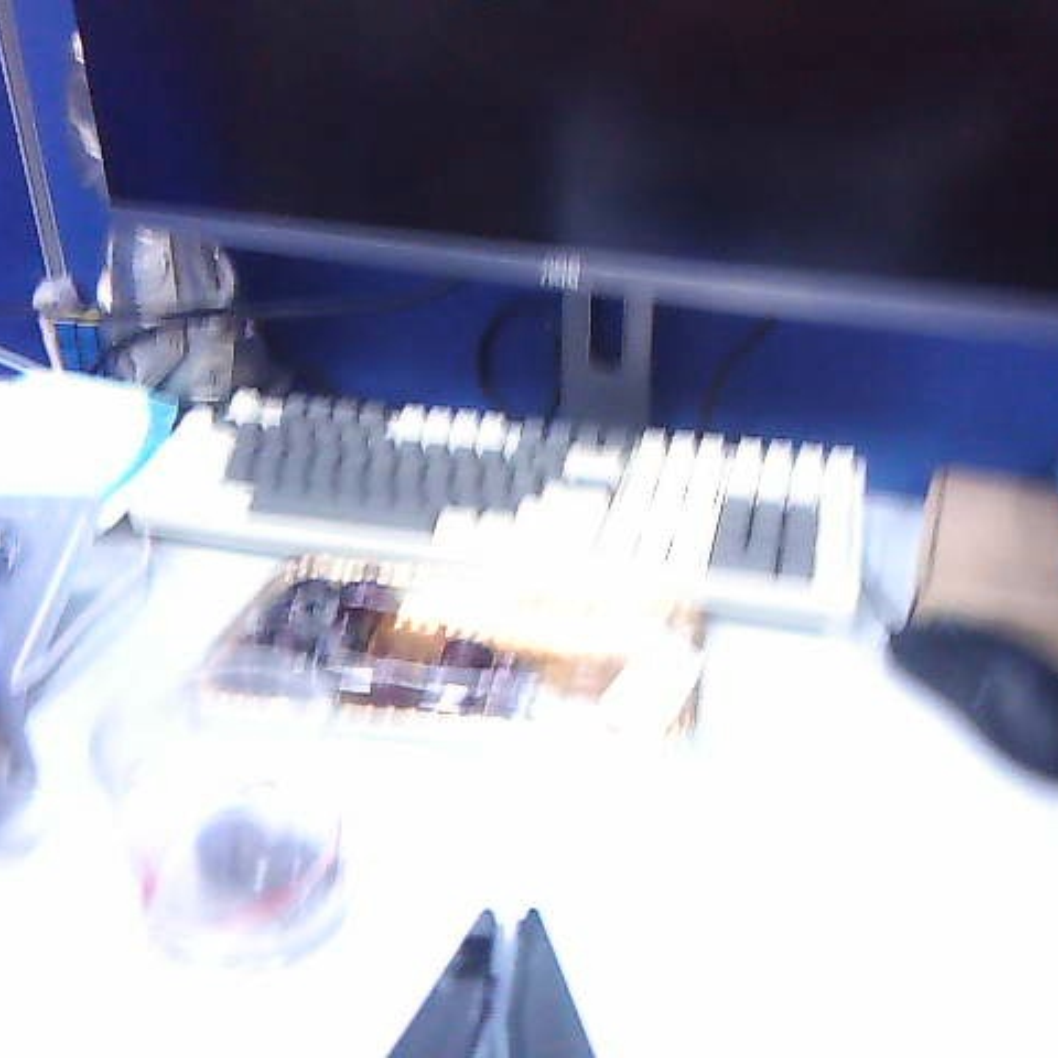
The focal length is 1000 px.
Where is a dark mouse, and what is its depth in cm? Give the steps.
Position in the image: (1012, 693)
Edge pixels: (981, 731), (1041, 658)
Size in the image = sqrt((1041 - 981)^2 + (731 - 658)^2) = 94 px
Physical size: about 4.5 cm
Distance from the camera = focal length * physical size / size in the image = 1000 * 4.5 / 94 = 47.9 cm
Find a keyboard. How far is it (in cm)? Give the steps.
Position in the image: (743, 527)
Edge pixels: (152, 459), (859, 542)
Size in the image = sqrt((859 - 152)^2 + (542 - 459)^2) = 712 px
Physical size: about 45.8 cm
Distance from the camera = focal length * physical size / size in the image = 1000 * 45.8 / 712 = 64.3 cm
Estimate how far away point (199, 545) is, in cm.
62.1
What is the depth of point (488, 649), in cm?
50.5
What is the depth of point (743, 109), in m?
0.522
